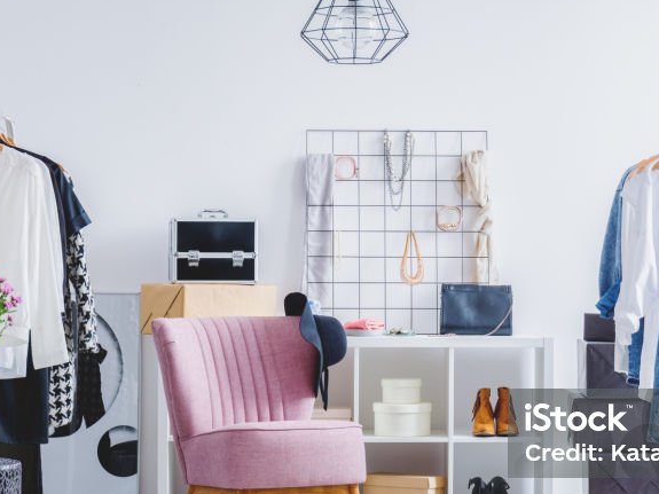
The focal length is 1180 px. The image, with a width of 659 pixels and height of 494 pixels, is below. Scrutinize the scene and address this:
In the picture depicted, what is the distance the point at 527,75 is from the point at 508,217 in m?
0.64

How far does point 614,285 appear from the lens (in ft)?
13.1

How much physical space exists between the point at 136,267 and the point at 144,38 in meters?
1.02

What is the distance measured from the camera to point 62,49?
17.4ft

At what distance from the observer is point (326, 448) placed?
4103mm

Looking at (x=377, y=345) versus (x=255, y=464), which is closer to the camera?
(x=255, y=464)

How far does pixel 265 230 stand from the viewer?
207 inches

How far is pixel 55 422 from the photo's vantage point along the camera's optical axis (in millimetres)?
3977

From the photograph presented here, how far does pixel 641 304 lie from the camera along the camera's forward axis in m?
3.66

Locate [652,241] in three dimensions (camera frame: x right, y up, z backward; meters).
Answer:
(1.02, 0.02, -3.67)

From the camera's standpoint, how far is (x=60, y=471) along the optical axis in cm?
505

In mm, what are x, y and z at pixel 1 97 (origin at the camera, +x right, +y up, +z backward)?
(-1432, 649, -5271)

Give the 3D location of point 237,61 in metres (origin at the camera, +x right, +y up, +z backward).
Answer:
(-0.40, 0.82, -5.29)

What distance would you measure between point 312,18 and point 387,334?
54.8 inches

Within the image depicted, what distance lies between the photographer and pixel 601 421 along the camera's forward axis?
4477mm

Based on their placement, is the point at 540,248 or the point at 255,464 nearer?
the point at 255,464

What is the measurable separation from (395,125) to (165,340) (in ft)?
5.23

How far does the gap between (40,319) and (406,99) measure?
2.12 metres

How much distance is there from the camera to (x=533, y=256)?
5177 mm

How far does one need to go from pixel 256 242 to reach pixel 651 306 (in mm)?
1859

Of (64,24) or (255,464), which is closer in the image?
(255,464)
